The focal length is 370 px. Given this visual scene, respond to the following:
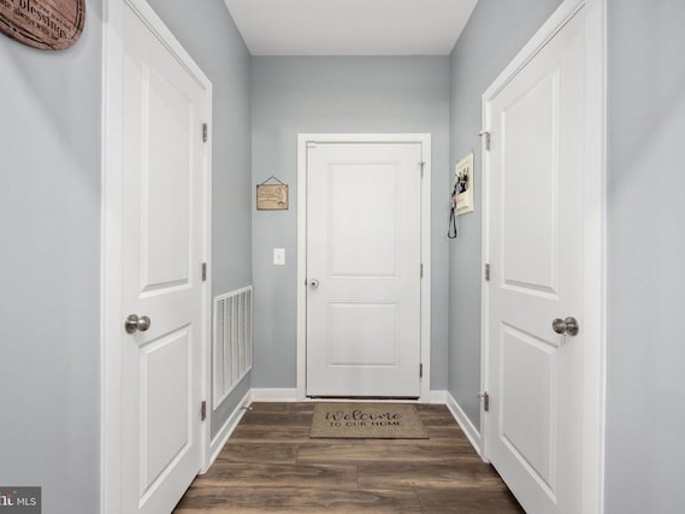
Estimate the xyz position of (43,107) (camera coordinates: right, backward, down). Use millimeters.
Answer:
(-720, -889, -360)

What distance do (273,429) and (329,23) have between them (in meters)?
2.65

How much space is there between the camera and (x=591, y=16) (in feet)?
3.71

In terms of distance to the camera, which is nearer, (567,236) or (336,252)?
(567,236)

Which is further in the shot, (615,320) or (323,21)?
(323,21)

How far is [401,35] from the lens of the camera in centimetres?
252

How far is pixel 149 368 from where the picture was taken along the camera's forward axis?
1.38 meters

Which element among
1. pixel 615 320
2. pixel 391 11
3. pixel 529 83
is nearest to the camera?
pixel 615 320

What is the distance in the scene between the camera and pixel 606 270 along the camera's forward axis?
109cm

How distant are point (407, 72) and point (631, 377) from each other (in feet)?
8.13

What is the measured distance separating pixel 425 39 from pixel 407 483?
2751mm

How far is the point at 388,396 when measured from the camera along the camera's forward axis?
280 cm

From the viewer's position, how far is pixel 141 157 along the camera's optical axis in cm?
132

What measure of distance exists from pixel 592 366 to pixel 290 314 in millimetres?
2047

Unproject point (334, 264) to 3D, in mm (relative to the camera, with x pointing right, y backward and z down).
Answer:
(-64, -2805, 55)

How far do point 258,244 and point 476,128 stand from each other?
1.71m

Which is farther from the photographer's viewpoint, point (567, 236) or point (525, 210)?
point (525, 210)

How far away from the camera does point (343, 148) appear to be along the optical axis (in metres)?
2.78

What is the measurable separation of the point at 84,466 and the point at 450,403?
228cm

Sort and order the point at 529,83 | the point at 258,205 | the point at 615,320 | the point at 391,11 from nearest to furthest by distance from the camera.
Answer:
the point at 615,320
the point at 529,83
the point at 391,11
the point at 258,205

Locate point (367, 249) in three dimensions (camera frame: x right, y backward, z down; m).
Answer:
(0.19, -2.79, -0.06)

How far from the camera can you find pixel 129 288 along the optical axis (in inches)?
48.4

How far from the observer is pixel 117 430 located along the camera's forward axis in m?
1.17
